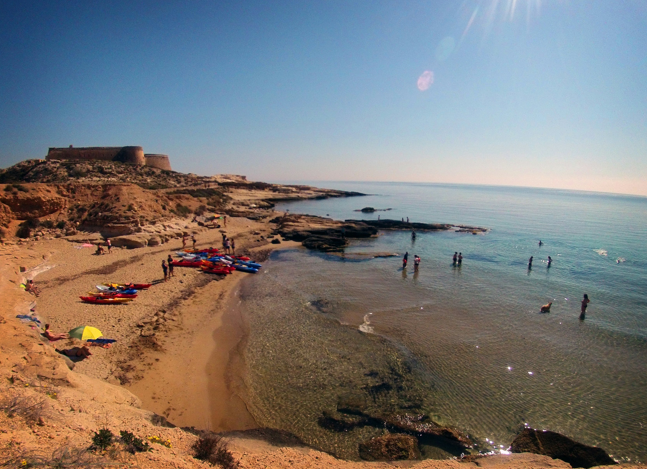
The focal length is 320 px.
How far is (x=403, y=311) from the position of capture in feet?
54.0

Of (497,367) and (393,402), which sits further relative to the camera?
(497,367)

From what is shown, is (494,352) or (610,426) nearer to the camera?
(610,426)

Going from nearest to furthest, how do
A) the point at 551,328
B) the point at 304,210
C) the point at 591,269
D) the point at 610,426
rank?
the point at 610,426, the point at 551,328, the point at 591,269, the point at 304,210

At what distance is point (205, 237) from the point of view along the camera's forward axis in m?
30.3

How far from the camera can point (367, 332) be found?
45.6 feet

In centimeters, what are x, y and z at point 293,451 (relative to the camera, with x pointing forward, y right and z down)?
(731, -68, 499)

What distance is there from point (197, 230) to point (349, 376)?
25.3 meters

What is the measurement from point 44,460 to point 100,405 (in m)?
3.01

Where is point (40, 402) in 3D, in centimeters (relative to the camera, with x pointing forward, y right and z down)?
(596, -522, 310)

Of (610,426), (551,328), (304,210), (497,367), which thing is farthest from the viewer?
(304,210)

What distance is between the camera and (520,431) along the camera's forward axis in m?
8.57

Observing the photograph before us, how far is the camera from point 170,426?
25.0ft

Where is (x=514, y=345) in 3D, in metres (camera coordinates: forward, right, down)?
(13.32, 8.19, 4.74)

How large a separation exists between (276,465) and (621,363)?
14.1 m

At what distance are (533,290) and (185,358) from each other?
2093cm

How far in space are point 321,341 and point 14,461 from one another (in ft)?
32.1

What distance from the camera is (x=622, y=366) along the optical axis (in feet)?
39.8

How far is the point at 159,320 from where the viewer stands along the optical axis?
13.4 metres

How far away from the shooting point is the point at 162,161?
2545 inches

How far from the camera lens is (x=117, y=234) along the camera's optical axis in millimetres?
24276

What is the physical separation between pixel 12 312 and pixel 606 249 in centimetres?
4779

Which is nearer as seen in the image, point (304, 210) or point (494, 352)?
point (494, 352)
